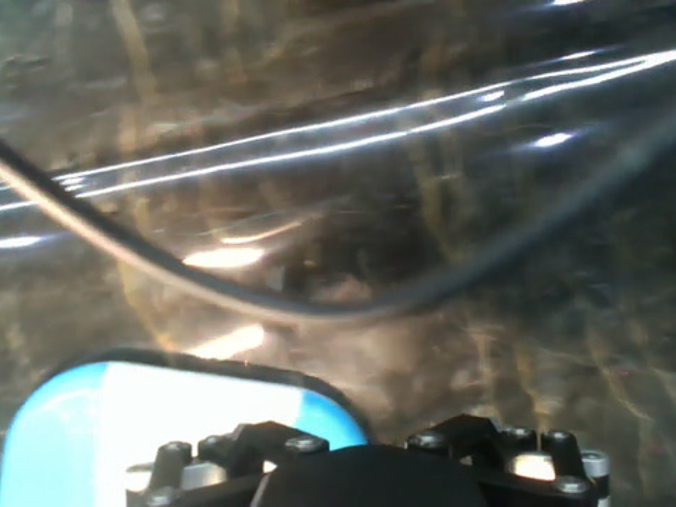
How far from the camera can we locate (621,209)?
0.978 feet

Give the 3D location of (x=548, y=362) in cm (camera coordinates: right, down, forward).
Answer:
(10.4, 5.4, 31.0)

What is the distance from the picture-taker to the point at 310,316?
309 millimetres

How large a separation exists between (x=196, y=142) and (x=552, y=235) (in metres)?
0.174

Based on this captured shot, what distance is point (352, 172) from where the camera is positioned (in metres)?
0.298

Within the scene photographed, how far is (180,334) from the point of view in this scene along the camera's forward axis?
311 millimetres

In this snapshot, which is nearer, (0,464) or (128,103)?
(128,103)

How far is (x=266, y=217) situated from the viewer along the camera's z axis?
0.989 feet

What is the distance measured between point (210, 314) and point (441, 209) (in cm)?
12.1

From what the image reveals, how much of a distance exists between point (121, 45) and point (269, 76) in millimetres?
67

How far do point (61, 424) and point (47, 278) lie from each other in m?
0.067

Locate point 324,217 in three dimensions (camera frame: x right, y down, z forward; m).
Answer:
(-0.006, -0.017, 0.301)

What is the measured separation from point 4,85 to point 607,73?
277mm

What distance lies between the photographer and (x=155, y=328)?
31.1cm

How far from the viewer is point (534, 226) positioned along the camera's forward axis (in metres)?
0.299

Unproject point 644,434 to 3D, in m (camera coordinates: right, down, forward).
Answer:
(0.153, 0.090, 0.311)

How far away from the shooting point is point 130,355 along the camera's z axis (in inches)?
12.33

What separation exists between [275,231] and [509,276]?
0.114 m

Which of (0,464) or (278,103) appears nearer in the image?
(278,103)

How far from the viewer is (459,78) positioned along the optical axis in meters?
0.294
